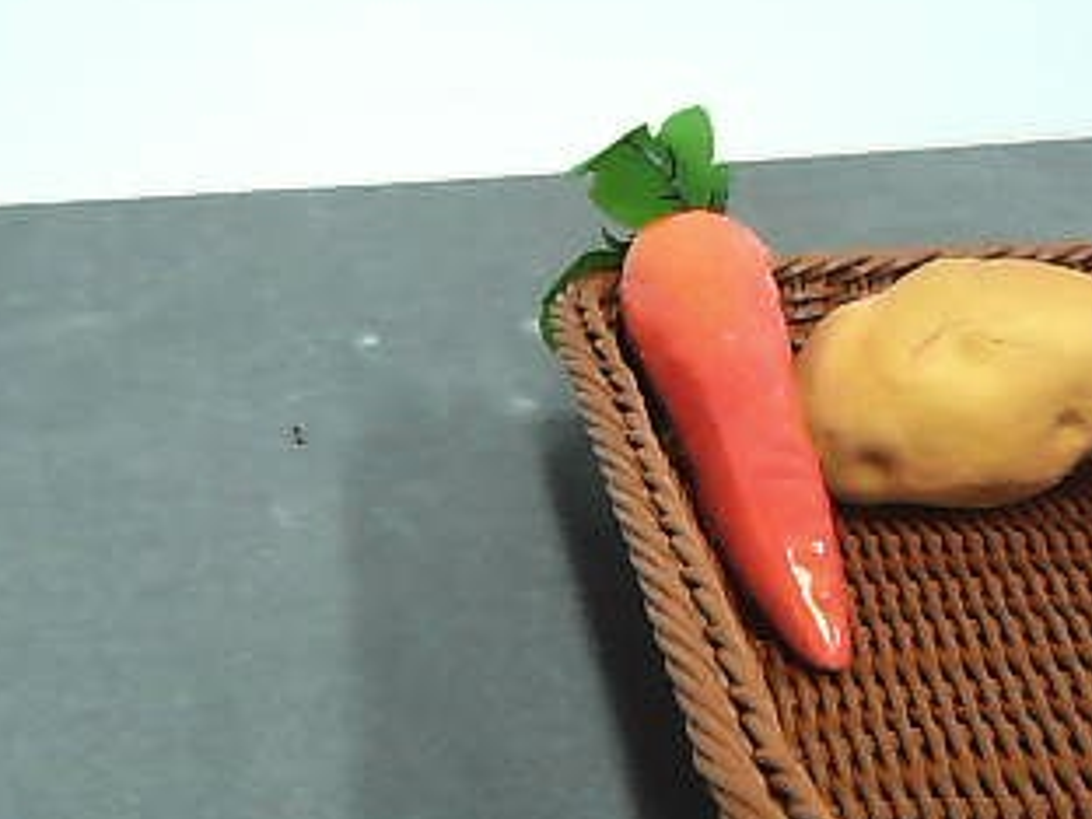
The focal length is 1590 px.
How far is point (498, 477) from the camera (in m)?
0.478
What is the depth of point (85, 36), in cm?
68.9
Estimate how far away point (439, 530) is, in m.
0.451
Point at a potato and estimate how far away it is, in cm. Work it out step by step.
Pixel: (960, 390)
Edges: (971, 260), (971, 505)
Size in the image = 505 − 260 = 245 px
Actual size ≈ 6.5 cm
Distance from the camera = focal length × actual size / size in the image = 1590 × 6.5 / 245 = 42.2 cm
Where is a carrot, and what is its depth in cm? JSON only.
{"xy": [705, 320], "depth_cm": 40.3}
